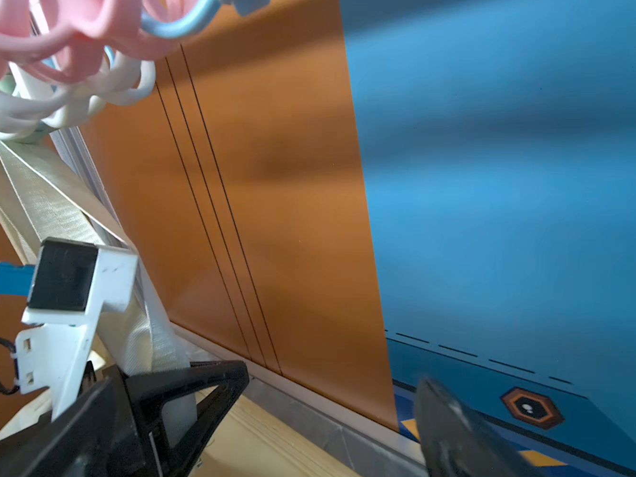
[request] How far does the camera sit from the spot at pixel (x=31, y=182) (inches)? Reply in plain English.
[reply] I'd estimate 7.1 inches.
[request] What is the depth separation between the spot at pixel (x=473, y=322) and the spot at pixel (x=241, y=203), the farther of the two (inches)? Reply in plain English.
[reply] Something like 3.2 inches.
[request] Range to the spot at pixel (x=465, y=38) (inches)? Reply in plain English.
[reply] The depth is 9.1 inches.
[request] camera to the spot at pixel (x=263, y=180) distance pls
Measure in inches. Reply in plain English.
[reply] 15.1 inches.
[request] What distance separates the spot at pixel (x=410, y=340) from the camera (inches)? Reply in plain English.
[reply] Looks like 15.4 inches.
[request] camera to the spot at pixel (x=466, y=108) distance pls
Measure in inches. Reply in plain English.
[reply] The depth is 9.9 inches.
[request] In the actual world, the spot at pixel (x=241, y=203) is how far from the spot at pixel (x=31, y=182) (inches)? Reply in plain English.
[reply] Best guess: 10.1 inches.
